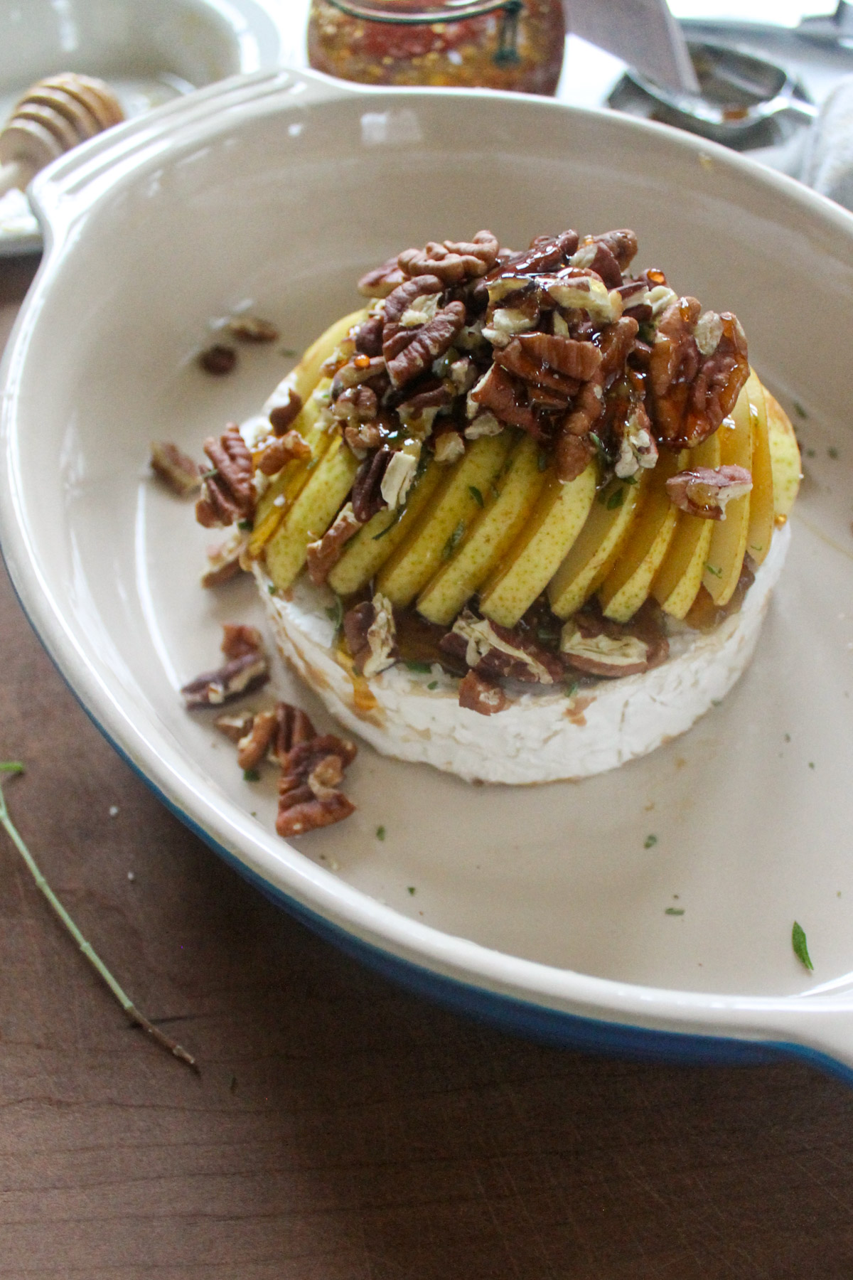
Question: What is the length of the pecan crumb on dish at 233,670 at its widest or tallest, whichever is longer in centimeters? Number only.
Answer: 2.3

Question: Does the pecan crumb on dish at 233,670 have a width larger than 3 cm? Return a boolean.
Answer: False

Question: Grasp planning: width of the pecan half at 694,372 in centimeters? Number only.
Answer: 1.9

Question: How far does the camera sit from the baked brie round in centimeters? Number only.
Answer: 27.7

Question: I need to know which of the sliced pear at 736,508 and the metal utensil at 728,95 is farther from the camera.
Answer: metal utensil

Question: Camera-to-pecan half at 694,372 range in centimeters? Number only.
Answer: 27.7

